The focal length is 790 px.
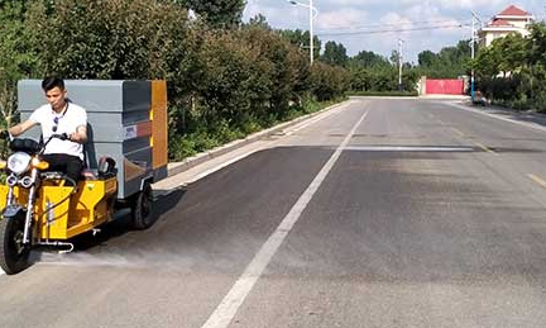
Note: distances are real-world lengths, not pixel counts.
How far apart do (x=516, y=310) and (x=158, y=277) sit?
3.06 meters

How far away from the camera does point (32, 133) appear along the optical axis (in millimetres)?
8552

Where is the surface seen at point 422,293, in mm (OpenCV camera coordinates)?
(1247, 1073, 6562)

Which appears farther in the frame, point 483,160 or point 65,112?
point 483,160

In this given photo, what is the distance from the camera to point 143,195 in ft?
30.9

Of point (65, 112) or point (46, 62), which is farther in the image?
point (46, 62)

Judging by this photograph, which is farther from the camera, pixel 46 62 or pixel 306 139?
pixel 306 139

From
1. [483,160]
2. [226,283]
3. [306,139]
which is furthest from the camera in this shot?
[306,139]

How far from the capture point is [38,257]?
783 centimetres

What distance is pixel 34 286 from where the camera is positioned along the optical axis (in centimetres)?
674

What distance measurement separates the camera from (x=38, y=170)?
725cm

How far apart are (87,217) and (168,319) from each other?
2.43 metres

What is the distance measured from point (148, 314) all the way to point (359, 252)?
9.46 ft

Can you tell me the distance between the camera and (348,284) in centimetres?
684

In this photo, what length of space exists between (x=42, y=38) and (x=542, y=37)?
44.1 m

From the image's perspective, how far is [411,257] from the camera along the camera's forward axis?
26.0ft

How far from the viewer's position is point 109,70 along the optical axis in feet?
46.1

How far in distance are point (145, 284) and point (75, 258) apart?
4.30ft

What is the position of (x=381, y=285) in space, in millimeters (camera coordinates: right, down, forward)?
(934, 1048, 6810)

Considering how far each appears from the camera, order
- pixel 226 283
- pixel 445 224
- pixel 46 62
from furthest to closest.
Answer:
pixel 46 62 > pixel 445 224 > pixel 226 283

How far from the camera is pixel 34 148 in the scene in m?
7.37

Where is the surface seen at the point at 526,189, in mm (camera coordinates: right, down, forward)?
(4261, 425, 13214)

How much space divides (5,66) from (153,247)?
1413 cm
